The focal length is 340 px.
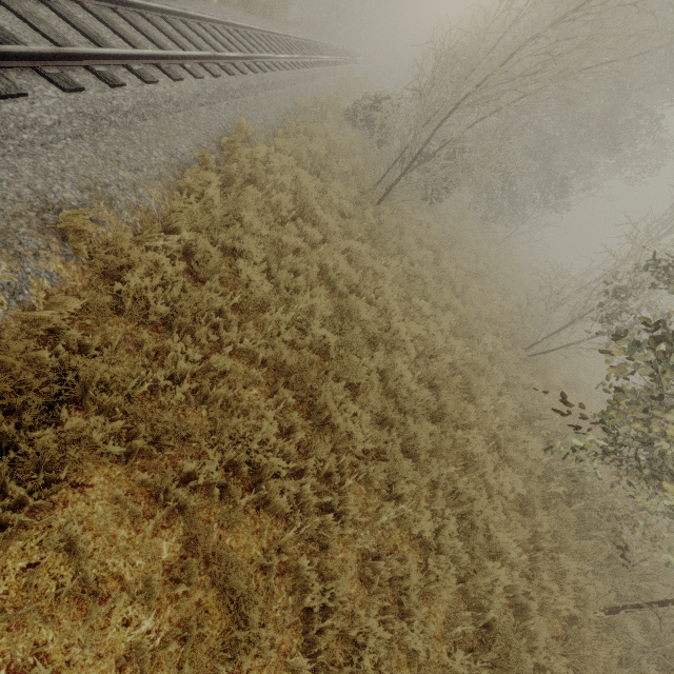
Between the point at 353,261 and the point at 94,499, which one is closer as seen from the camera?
the point at 94,499

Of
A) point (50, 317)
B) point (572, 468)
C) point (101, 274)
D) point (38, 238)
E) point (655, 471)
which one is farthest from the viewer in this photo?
point (572, 468)

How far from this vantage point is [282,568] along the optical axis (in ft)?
11.6

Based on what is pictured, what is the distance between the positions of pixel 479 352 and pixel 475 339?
763 millimetres

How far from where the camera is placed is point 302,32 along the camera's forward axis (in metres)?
24.9

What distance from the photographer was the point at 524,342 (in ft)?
41.1

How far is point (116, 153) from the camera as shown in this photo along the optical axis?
4.88 m

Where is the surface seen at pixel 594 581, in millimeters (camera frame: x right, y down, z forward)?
(4629, 4402, 6059)

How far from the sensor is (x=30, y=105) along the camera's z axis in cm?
420

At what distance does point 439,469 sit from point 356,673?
3.04m

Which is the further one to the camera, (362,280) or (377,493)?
(362,280)

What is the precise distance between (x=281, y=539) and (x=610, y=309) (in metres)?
10.2

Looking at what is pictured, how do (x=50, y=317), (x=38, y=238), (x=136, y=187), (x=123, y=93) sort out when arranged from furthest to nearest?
(x=123, y=93) → (x=136, y=187) → (x=38, y=238) → (x=50, y=317)

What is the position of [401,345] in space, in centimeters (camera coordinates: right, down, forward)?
(138, 19, 719)

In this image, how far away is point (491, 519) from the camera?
221 inches

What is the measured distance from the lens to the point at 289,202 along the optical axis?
7281 mm

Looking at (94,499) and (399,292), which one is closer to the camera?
(94,499)

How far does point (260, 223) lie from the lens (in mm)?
6336

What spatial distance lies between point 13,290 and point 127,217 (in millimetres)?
1810

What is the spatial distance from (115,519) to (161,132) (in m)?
6.07

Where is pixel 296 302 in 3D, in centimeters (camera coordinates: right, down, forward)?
(-66, -55, 546)

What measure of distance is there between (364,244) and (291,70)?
10.8m

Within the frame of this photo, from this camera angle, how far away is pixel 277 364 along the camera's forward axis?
4.96 metres
